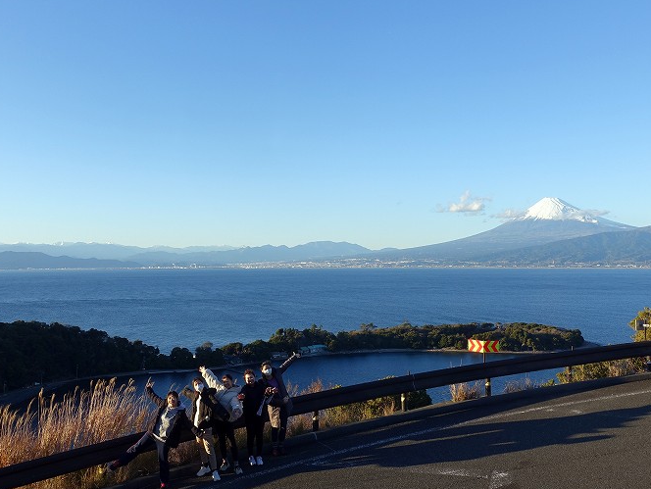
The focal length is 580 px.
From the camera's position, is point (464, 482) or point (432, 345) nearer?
point (464, 482)

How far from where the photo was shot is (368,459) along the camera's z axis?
7.02 m

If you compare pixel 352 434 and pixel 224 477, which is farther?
pixel 352 434

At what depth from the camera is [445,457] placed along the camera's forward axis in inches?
274

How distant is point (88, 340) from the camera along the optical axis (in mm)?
45280

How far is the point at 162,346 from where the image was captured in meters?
63.2

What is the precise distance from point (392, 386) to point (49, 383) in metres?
33.8

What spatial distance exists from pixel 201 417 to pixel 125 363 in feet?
130

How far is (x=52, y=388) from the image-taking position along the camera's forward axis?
3497 cm

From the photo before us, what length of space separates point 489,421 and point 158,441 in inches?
188

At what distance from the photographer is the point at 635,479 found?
234 inches

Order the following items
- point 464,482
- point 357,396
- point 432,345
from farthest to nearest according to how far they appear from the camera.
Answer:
point 432,345
point 357,396
point 464,482

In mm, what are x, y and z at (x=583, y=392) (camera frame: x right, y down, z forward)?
(4582, 2628, 10532)

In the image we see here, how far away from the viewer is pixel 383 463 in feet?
22.4

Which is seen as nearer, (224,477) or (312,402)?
(224,477)

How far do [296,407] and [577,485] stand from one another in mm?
3612

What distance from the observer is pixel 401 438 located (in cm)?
789

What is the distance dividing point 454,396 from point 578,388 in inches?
91.2

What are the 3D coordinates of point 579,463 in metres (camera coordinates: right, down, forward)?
(2.79, 2.40, 6.55)

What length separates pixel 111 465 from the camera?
6.31 m

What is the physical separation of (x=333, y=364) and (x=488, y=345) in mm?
37189

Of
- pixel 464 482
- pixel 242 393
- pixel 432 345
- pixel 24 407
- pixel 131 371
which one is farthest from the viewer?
pixel 432 345

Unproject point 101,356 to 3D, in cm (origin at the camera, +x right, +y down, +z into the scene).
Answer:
(-1669, 833, 4355)
